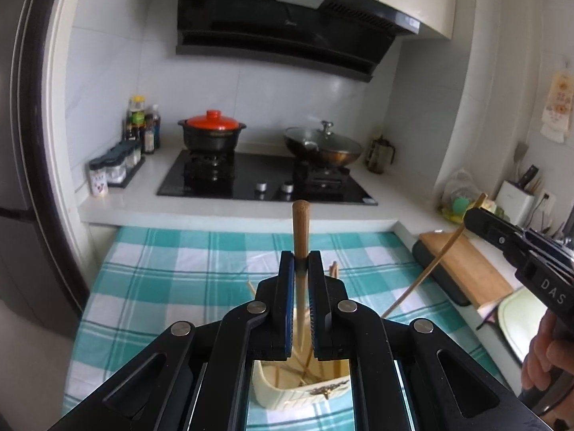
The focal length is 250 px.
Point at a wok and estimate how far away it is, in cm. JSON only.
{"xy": [323, 146], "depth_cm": 81.7}
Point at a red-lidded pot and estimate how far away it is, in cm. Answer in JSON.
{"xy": [213, 132], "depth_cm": 75.0}
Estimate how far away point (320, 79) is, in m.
1.082
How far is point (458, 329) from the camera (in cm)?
45.5
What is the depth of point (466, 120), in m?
0.791
